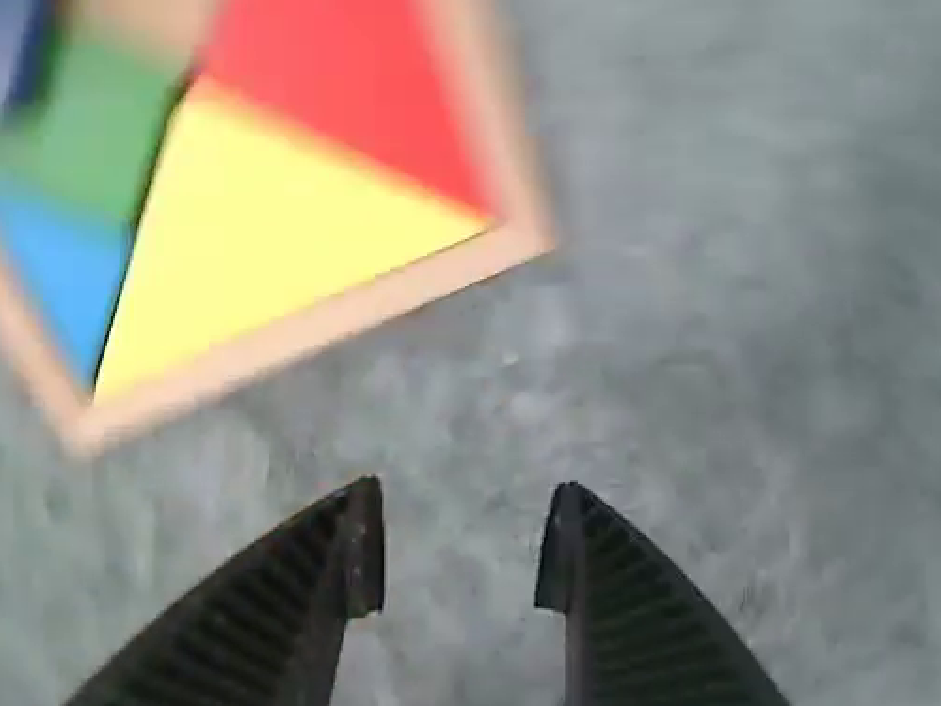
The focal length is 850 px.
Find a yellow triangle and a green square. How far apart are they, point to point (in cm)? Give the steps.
Yellow triangle: at (266, 221), depth ≈ 18.9 cm
Green square: at (81, 145), depth ≈ 18.3 cm
Gap in the image plane ≈ 4.1 cm
Depth gap = 18.9 - 18.3 = 0.6 cm
Distance = √(gap in the image plane² + depth gap²) = √(4.1² + 0.6²) = 4.1 cm
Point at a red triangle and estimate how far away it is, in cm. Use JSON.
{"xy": [318, 36], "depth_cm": 17.4}
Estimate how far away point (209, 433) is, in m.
0.221
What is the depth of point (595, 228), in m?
0.209
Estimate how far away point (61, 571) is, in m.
0.230
